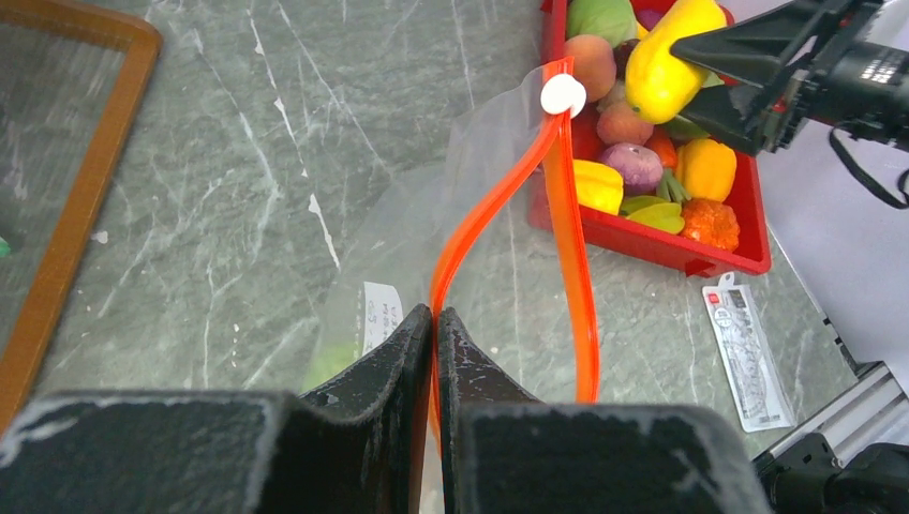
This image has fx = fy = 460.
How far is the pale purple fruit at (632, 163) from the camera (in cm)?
54.1
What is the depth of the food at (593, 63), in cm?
55.3
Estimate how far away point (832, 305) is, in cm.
67.0
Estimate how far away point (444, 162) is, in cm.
52.3
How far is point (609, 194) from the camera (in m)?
0.486
